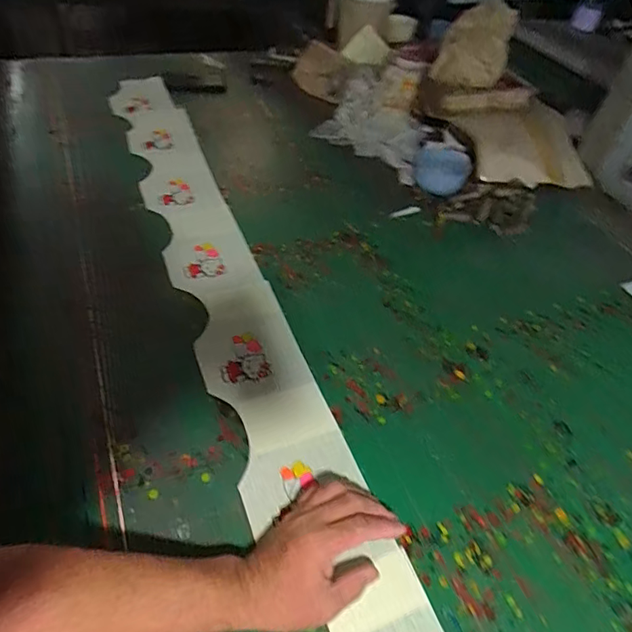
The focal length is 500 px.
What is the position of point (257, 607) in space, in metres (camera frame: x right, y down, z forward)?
(-0.050, 0.249, 0.426)

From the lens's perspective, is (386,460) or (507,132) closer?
(386,460)

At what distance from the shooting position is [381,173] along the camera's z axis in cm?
101.2

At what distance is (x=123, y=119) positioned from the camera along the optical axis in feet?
3.624

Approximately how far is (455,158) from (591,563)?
2.588ft

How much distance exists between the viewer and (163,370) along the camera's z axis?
27.33 inches

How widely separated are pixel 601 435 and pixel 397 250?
0.424 m

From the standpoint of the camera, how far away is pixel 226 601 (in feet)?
1.380

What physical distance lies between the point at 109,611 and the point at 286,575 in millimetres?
141

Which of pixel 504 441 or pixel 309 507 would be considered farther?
pixel 504 441

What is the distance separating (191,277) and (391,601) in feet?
1.769

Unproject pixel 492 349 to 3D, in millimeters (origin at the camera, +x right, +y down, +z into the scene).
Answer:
(263, 49, 733)

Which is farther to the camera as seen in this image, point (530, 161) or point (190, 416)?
point (530, 161)

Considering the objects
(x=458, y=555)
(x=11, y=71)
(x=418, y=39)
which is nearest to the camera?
(x=458, y=555)

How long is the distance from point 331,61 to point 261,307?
2.508 ft

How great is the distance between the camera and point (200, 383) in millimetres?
668

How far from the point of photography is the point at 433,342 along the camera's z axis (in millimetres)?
743

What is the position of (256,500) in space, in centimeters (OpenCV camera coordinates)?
(-6.6, 20.5, 55.5)

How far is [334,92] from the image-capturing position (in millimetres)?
1295

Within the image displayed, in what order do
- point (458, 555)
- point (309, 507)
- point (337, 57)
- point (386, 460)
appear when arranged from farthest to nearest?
point (337, 57) > point (386, 460) > point (458, 555) > point (309, 507)

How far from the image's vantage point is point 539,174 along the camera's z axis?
3.372ft

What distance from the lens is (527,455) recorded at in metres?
0.622

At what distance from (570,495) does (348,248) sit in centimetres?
49.8
